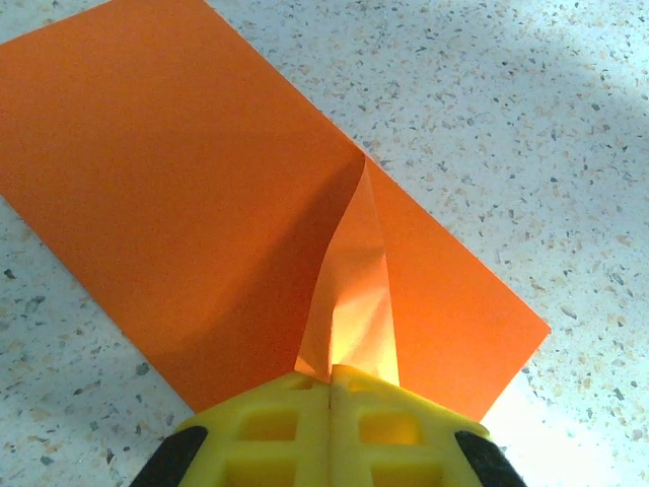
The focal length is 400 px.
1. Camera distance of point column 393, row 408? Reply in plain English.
Its depth is about 7.1 centimetres.
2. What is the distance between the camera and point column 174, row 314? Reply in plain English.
I'd say 11.9 centimetres.
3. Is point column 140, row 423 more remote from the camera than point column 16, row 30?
no
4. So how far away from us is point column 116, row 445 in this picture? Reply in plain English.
Approximately 10.6 centimetres.
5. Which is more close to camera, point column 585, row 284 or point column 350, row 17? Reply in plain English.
Point column 585, row 284.
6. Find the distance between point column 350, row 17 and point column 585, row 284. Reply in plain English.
That's roughly 14.1 centimetres.
